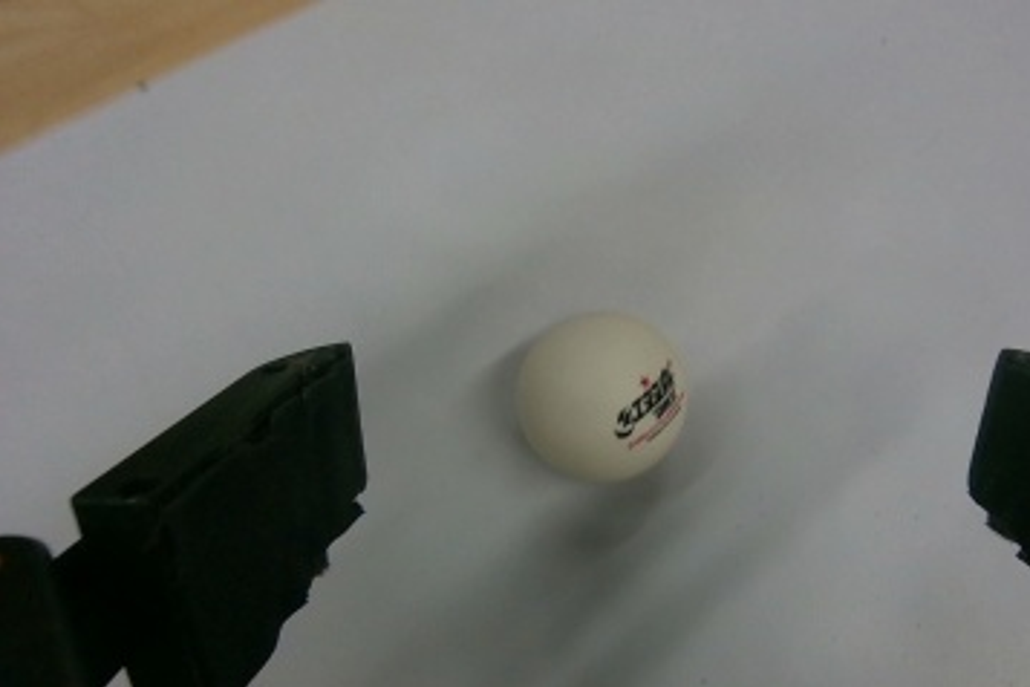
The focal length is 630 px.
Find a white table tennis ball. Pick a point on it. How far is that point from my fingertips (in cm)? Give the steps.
Where the fingertips would meet: at (662, 388), depth ≈ 11.4 cm
White table tennis ball: at (601, 405), depth ≈ 13.0 cm
Forward = object depth - fingertip depth = 13.0 - 11.4 = 1.6 cm
Right of the fingertips ≈ -1.1 cm
Down from the fingertips ≈ 0.5 cm
Total distance = √(forward² + right² + down²) = √(1.6² + (-1.1)² + 0.5²) = 2.0 cm
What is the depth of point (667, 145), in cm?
19.9
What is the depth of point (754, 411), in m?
0.169
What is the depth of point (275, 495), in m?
0.071
